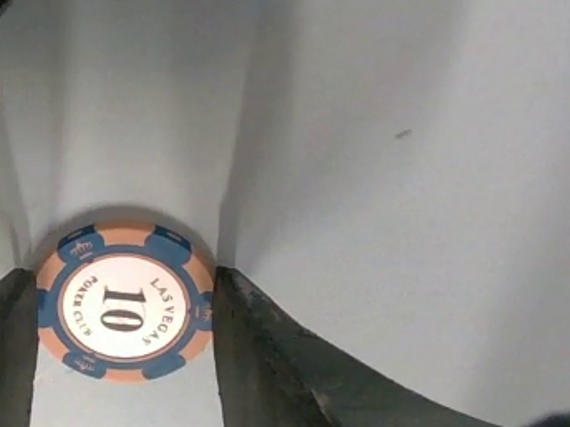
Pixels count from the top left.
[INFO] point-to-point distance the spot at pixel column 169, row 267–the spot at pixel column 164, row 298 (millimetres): 7
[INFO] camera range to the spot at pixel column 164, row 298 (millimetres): 146
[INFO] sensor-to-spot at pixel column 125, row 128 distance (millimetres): 131
